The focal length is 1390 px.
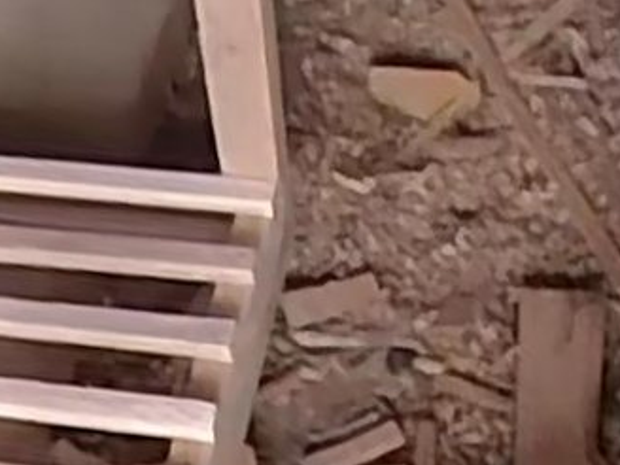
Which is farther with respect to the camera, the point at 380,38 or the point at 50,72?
the point at 380,38

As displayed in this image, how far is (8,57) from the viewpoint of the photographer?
2.289ft

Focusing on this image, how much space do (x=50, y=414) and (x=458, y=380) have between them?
0.20m

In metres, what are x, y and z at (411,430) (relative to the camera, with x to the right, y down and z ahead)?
(0.046, 0.089, 0.628)

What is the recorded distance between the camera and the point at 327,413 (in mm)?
639

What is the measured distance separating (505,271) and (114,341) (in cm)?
22.2

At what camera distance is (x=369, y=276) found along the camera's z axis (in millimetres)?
669

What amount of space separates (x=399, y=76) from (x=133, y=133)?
0.475 ft

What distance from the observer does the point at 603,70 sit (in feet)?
2.44

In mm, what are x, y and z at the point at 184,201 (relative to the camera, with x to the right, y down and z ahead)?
(-52, -13, 572)

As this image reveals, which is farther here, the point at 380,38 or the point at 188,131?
the point at 380,38

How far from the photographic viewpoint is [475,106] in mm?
734

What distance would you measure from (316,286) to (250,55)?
186mm

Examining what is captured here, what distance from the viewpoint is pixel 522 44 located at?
75.5cm

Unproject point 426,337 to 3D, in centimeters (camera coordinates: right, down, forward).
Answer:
(5.5, 4.9, 65.4)

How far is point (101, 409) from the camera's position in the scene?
1.679 ft

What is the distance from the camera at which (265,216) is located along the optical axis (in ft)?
1.85

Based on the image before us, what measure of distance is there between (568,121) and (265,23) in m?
0.28

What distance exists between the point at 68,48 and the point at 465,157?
0.683ft

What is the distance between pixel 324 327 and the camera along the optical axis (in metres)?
0.66
